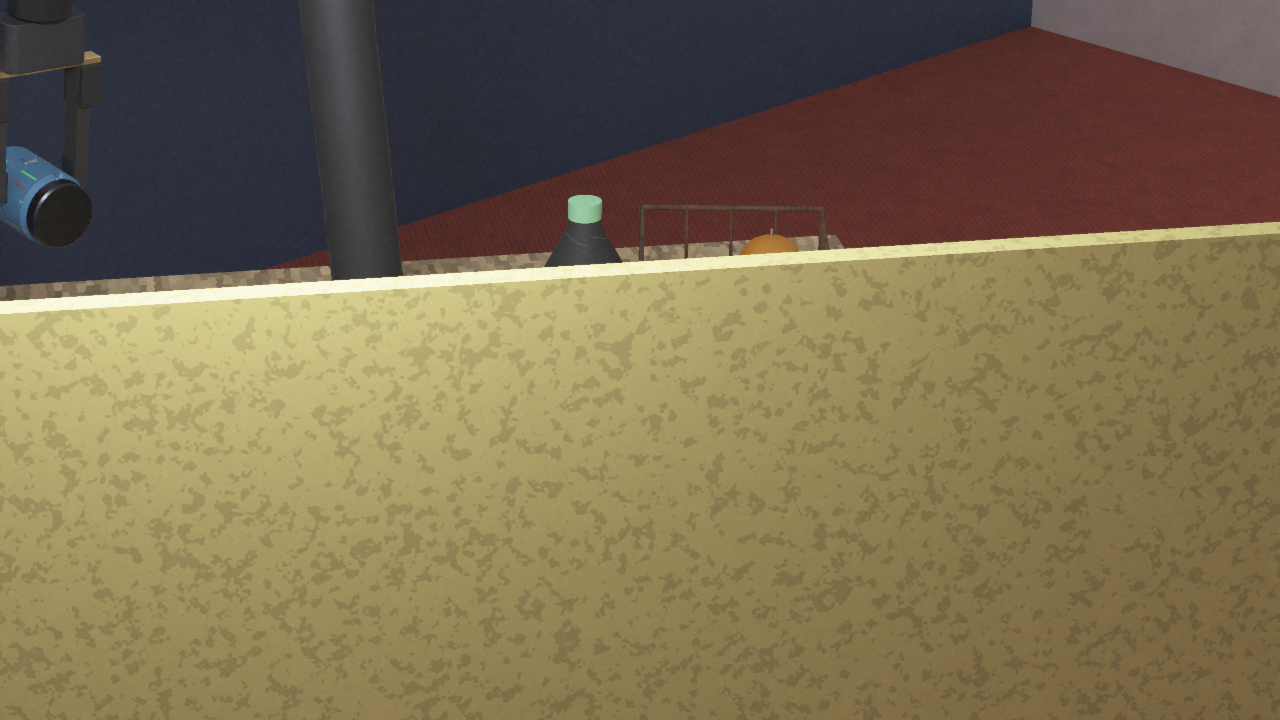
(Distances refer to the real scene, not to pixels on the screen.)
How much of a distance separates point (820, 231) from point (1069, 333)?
1.331 m

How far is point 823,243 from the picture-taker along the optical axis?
3.158m

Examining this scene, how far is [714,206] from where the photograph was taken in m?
3.252

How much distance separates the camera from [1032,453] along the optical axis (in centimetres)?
197.2

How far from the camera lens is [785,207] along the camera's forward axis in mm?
3251

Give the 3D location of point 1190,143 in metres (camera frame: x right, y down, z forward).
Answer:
(1.141, -0.449, 6.102)

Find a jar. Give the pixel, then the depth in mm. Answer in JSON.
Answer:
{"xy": [44, 200], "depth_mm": 2706}

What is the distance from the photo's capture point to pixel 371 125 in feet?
7.812

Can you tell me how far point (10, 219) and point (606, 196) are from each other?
310.1 cm

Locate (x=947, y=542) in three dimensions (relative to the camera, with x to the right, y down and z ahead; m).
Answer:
(0.208, 0.123, 1.987)

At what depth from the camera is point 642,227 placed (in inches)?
125.60

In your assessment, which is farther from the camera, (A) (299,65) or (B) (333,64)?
(A) (299,65)

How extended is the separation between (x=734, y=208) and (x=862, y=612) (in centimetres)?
130.0

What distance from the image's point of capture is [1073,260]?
6.296 ft

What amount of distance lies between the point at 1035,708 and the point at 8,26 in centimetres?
116.8

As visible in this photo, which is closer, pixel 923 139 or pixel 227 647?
pixel 227 647

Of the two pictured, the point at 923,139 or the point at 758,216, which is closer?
the point at 758,216

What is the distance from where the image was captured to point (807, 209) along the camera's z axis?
325.1cm
